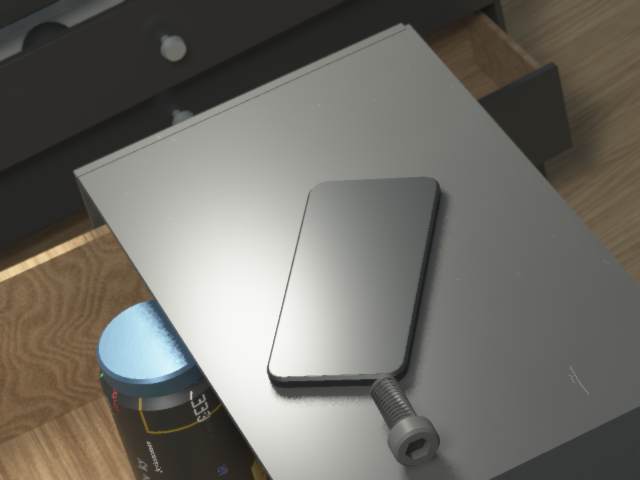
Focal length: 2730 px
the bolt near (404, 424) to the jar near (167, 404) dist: 0.2 metres.
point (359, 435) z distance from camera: 1.4 metres.
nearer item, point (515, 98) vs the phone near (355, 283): The phone near (355, 283).
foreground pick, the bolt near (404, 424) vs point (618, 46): The bolt near (404, 424).
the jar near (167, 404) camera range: 1.5 metres.
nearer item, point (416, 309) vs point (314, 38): Point (416, 309).
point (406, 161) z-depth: 1.6 metres.
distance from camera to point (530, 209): 1.5 metres.
